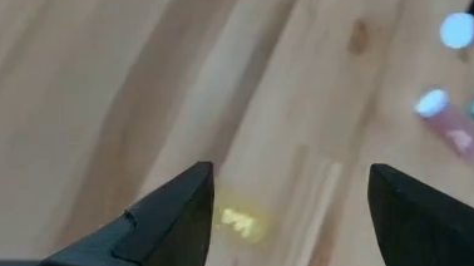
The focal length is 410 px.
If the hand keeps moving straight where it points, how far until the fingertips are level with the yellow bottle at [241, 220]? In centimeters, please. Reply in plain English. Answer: Depth-wise, along the approach, the yellow bottle at [241, 220] lies in front of the fingers by 14.7 centimetres.
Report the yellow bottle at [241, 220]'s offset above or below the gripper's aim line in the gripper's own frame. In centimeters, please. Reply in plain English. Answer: In the tool frame, the up-or-down offset from the tool line to the yellow bottle at [241, 220] is 11.4 centimetres down.
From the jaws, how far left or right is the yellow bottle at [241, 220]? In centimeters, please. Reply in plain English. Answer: The left-right offset of the yellow bottle at [241, 220] with respect to the end effector is 2.5 centimetres to the left.
